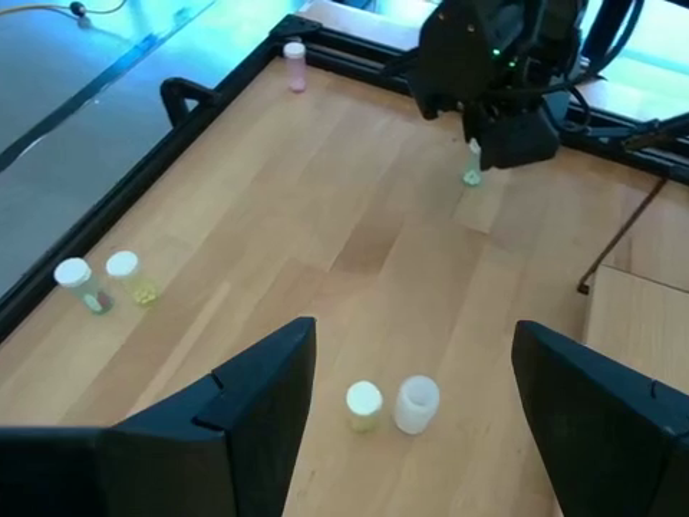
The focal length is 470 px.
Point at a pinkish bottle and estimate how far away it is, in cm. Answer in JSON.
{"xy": [294, 50], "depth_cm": 61.0}
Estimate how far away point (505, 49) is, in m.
0.39
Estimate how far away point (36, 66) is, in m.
2.03
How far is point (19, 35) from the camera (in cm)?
213.9
